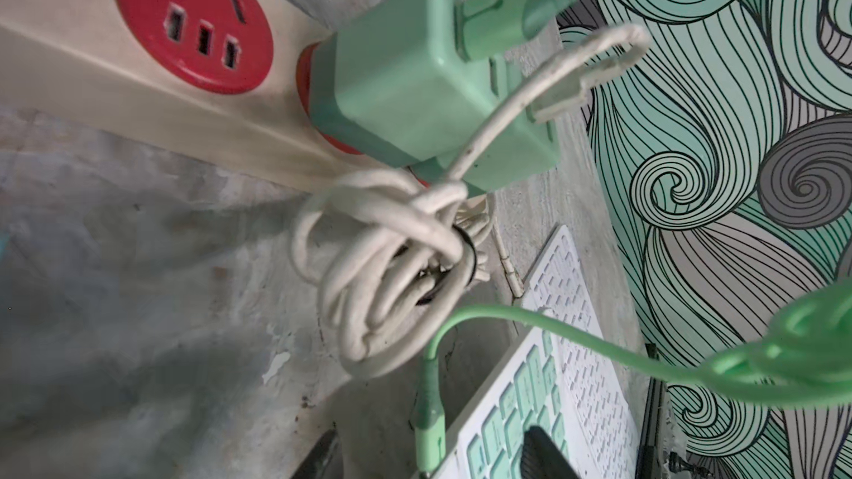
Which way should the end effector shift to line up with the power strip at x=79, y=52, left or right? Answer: left
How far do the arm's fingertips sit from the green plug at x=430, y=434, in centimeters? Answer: 1.8
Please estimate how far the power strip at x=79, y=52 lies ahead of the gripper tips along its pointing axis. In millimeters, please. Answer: 20
